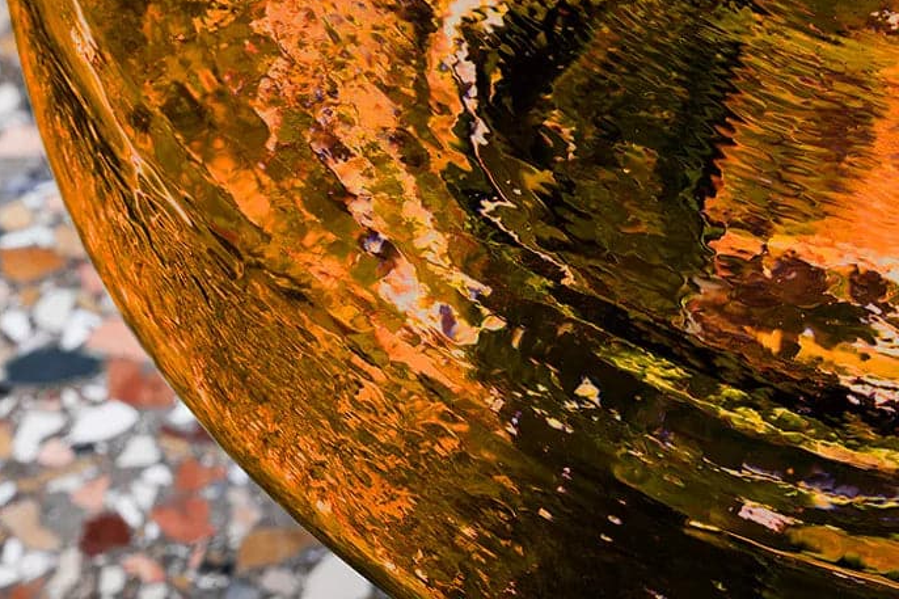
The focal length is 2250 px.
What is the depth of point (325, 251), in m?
0.213
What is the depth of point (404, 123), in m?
0.219
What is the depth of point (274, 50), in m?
0.220
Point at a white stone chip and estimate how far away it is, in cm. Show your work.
Position in the image: (102, 424)
Edge pixels: (70, 437), (135, 409)
Size in the image = √((135 - 70)² + (437 - 409)²) = 71 px
Real size ≈ 1.1 cm
Distance from the camera = focal length · real size / size in the image = 2250 · 1.1 / 71 = 34.9 cm
